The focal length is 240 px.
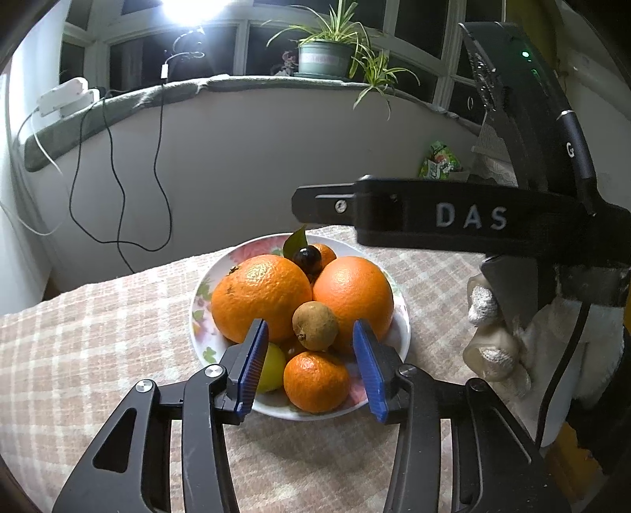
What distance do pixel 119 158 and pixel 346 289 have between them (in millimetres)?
467

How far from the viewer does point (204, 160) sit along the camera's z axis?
435 mm

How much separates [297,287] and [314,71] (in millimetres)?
572

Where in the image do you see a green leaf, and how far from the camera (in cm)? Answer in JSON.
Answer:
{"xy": [296, 241], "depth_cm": 22.7}

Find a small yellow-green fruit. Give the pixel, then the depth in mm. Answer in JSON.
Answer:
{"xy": [274, 367], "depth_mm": 134}

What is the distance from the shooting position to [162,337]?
0.18 meters

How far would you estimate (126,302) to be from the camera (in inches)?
7.73

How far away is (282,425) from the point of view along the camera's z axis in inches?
5.70

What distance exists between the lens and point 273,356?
0.449 ft

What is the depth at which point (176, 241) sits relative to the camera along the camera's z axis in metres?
0.52

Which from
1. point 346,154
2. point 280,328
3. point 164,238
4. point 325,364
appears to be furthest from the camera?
point 346,154

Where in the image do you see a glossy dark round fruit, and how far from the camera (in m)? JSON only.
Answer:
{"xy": [308, 257], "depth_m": 0.189}

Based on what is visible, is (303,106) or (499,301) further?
(303,106)

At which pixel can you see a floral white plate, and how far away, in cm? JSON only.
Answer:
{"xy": [398, 316], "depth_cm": 19.2}

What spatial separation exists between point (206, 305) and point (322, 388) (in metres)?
0.11

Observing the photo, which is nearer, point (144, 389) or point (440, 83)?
point (144, 389)

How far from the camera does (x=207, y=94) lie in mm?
347

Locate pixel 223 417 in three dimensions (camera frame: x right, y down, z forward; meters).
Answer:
(-0.029, 0.051, 0.064)

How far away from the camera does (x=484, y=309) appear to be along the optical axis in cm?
9.6

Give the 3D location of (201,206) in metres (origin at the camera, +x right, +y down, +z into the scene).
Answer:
(-0.249, -0.126, 0.501)

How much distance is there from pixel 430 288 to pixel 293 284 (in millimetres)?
190

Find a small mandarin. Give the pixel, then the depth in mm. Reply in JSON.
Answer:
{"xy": [316, 381], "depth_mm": 118}

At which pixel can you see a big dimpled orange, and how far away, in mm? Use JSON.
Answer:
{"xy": [260, 296], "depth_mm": 142}
